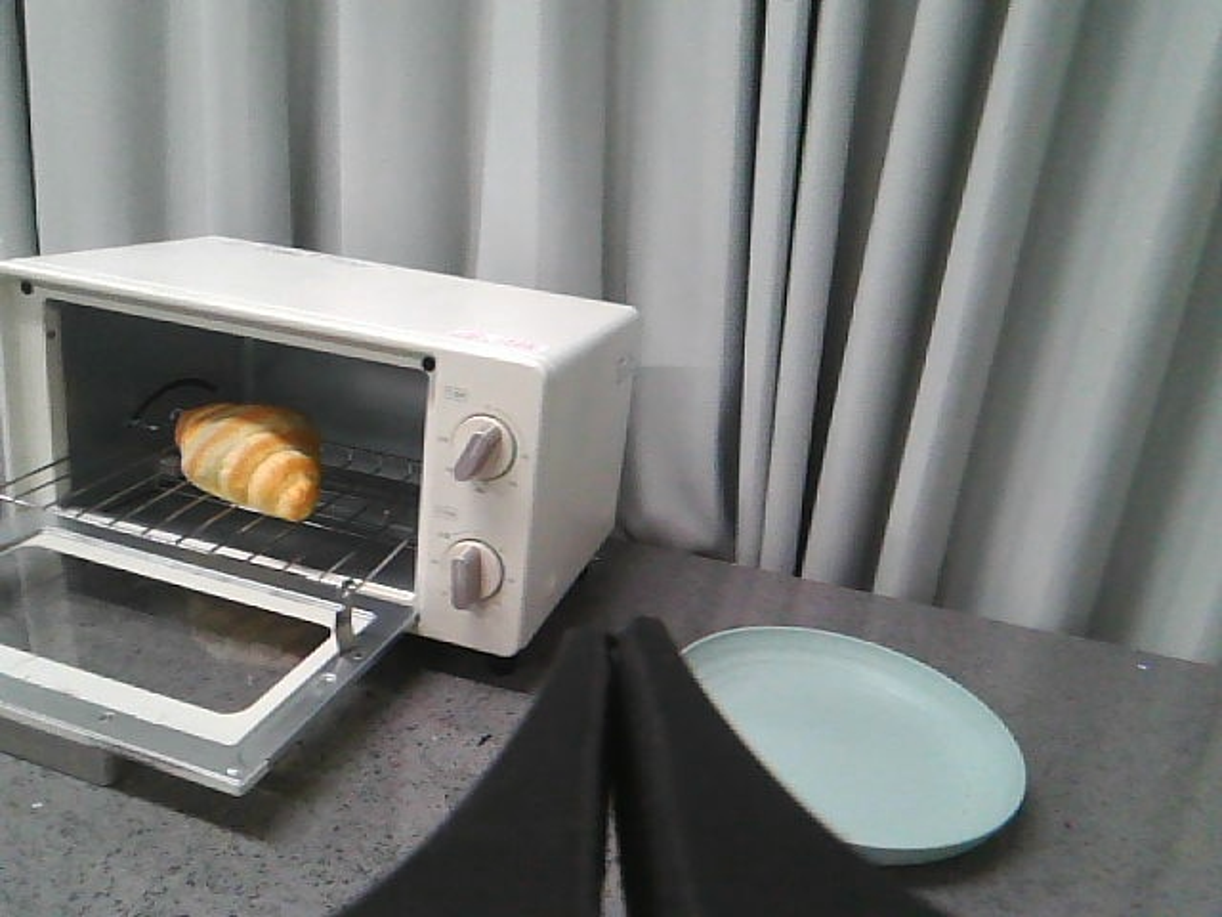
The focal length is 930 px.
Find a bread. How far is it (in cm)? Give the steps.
Position in the image: (249, 453)
Edges: (182, 457), (317, 465)
Size in pixels = sqrt((317 - 182)^2 + (465 - 457)^2) = 135 px
Real size: about 8.4 cm
Depth = focal length * real size / size in pixels = 930 * 8.4 / 135 = 57.9 cm
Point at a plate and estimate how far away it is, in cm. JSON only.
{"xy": [884, 746], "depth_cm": 54.9}
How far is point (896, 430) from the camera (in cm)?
76.6
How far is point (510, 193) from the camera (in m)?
0.74
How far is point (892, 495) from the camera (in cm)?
77.4
